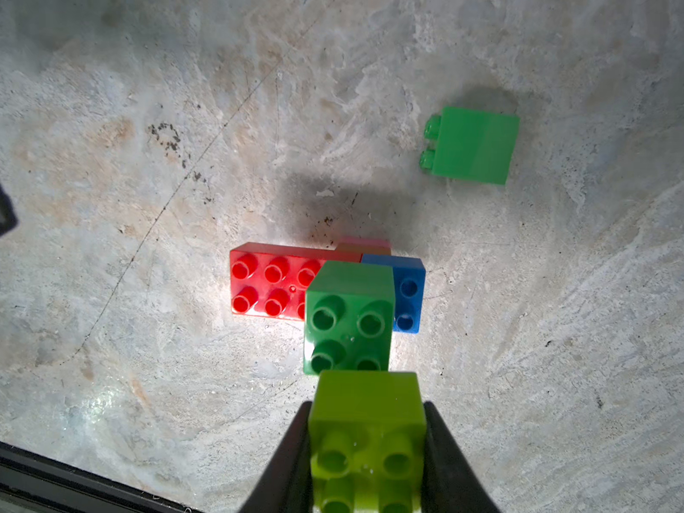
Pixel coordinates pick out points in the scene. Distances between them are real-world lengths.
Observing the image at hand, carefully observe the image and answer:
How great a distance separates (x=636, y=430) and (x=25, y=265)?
18.34 inches

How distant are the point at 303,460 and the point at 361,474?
16mm

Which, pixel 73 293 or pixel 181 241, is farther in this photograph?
pixel 73 293

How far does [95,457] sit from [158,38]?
31.2 cm

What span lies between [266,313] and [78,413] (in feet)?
0.757

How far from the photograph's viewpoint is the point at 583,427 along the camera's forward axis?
0.667 feet

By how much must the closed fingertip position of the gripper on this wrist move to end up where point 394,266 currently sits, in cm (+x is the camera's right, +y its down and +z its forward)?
(1.8, -4.5, 4.1)

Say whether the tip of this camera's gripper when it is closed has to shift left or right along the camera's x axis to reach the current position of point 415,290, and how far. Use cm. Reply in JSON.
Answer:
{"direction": "right", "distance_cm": 2.8}

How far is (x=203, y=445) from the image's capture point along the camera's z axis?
0.248m

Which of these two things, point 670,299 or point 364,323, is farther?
point 670,299

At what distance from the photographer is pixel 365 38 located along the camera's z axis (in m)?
0.167

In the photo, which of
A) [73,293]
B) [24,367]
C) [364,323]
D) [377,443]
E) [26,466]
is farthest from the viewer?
[26,466]

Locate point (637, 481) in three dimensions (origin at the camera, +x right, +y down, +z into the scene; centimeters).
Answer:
(22.8, 16.2, 20.7)

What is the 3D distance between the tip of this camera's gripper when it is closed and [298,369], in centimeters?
13.5

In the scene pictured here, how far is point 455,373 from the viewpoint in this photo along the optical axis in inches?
8.13

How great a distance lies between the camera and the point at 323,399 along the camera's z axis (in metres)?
0.082

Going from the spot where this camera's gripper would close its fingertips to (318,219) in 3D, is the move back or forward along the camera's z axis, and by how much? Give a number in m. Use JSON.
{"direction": "forward", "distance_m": 0.099}

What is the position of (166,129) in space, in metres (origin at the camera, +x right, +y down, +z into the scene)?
(-0.113, -0.077, 0.194)

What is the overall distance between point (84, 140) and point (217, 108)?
0.311 feet

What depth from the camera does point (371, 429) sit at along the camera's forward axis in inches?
2.94

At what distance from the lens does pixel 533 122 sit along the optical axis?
16.4 cm

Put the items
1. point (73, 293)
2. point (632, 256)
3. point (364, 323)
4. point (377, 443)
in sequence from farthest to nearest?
point (73, 293) → point (632, 256) → point (364, 323) → point (377, 443)

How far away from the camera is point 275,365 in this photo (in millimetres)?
223

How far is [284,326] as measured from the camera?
21.5 centimetres

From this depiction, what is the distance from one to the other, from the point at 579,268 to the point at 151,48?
0.300m

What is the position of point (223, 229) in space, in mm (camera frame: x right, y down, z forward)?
(-80, -18, 204)

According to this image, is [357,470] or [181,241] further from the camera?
[181,241]
